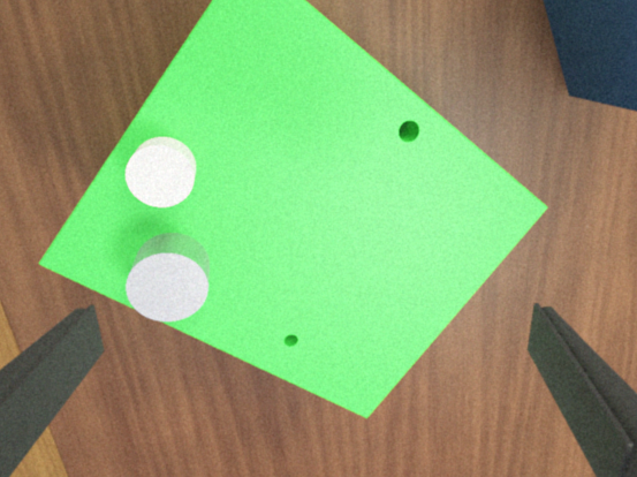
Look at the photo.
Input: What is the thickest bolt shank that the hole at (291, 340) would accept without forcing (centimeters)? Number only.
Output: 0.5
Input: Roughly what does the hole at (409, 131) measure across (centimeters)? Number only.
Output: 0.7
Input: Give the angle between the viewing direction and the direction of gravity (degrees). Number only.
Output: 26
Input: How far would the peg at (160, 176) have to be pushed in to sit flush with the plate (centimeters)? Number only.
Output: 1.1
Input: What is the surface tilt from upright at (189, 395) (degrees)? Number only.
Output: 90
